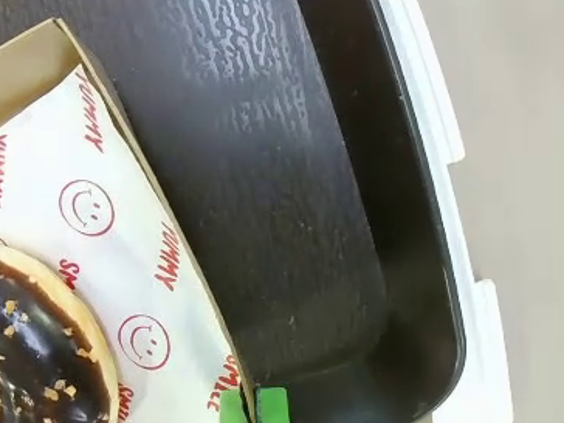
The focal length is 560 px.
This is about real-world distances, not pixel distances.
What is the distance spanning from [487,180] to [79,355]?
1.180ft

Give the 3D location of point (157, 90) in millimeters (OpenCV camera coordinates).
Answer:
(-45, -45, 199)

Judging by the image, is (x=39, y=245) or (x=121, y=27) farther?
(x=121, y=27)

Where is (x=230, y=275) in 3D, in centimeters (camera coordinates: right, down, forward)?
(-2.0, 2.4, 21.5)

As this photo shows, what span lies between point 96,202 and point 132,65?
0.072m

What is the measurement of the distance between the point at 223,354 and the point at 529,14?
0.376 meters

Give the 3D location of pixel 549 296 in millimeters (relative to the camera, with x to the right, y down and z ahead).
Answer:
(238, 70, 456)

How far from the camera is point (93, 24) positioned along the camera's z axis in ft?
0.629

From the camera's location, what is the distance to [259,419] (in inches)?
5.40

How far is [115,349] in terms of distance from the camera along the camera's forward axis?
0.505 ft

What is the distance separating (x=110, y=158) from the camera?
5.66 inches

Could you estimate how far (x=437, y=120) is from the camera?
383 mm

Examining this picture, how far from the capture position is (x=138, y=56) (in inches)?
7.70

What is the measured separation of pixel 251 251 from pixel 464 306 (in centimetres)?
28.6

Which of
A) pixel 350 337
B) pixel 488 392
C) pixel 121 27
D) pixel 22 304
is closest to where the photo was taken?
pixel 22 304

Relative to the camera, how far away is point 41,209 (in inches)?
5.76

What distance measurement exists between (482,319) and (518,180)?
0.114m

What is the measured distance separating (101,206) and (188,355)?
48 mm

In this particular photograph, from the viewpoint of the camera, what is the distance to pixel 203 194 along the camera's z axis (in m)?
0.208

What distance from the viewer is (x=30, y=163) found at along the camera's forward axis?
14.4 cm

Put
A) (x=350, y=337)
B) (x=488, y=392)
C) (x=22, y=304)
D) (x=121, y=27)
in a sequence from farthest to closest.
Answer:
(x=488, y=392) → (x=350, y=337) → (x=121, y=27) → (x=22, y=304)

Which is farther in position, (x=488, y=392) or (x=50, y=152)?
(x=488, y=392)

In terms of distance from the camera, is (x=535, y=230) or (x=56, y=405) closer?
(x=56, y=405)
